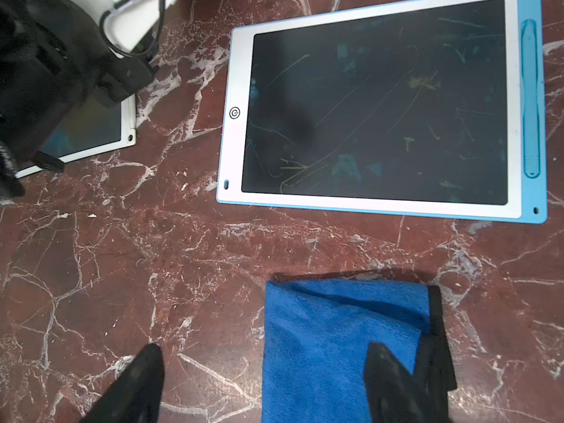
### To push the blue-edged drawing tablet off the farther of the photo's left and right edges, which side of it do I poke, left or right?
right

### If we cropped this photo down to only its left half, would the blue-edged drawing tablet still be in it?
no

